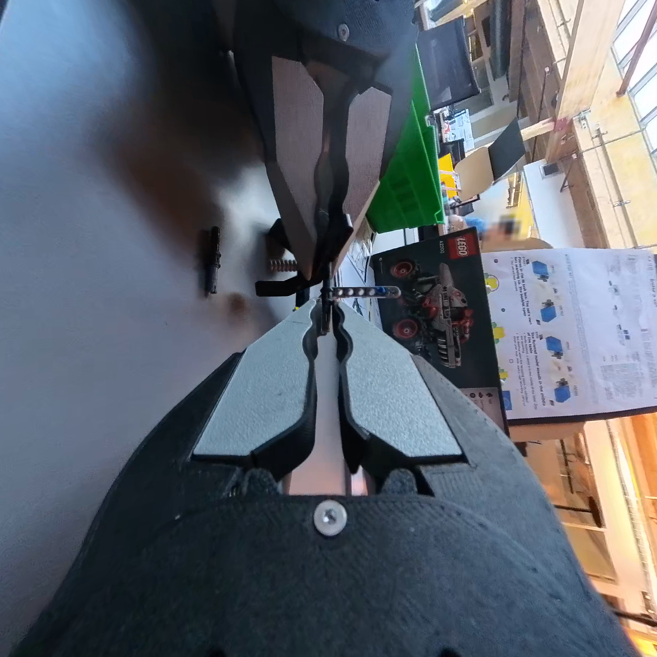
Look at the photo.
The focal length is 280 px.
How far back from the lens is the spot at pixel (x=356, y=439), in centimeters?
7.1
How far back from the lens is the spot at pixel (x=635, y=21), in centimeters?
454.5
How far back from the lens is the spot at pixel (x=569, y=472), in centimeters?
483.6
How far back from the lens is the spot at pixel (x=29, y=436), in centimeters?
9.0
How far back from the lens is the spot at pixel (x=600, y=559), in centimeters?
464.0
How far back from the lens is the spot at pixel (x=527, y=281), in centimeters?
47.5
